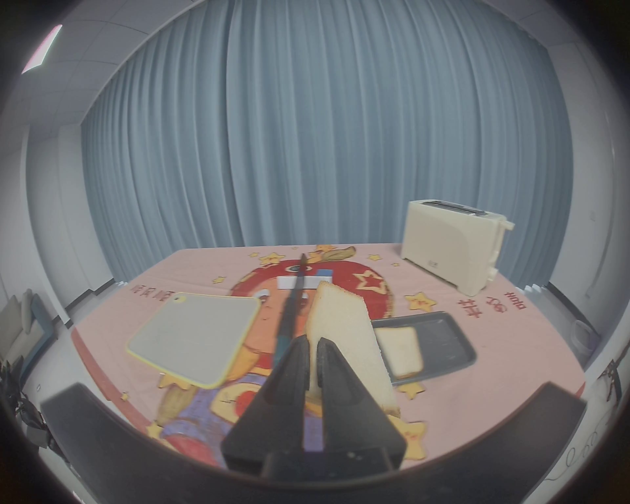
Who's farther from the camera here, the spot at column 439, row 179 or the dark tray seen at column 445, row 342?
the spot at column 439, row 179

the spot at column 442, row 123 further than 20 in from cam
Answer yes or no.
yes

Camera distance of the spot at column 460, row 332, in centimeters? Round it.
~20 cm

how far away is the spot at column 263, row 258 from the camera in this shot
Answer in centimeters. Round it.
~52 cm

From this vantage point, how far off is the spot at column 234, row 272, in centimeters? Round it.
~45 cm

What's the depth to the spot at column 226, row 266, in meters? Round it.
~0.49 m

